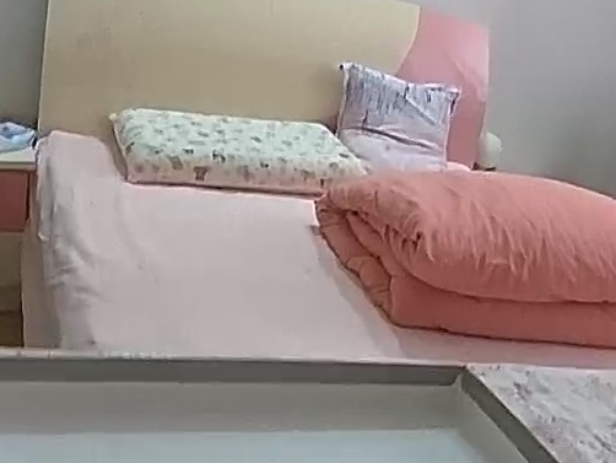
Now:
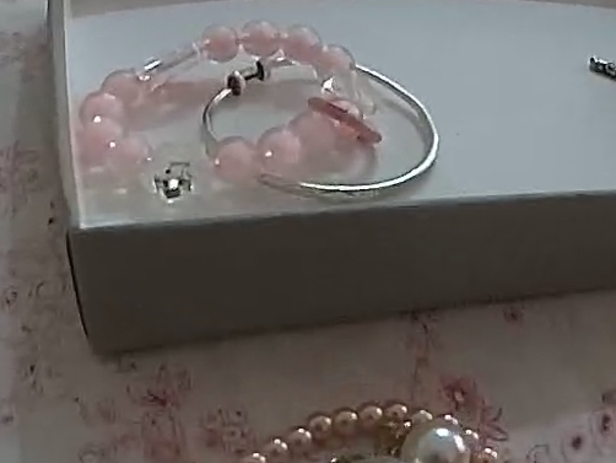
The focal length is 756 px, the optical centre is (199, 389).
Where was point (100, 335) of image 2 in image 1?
out of view
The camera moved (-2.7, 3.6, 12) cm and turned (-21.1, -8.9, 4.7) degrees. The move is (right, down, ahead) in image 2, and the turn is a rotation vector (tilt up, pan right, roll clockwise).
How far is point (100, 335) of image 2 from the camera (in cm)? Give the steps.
Match in image 1: out of view, so can't triangulate
Depth by eye ≈ 15.9 cm
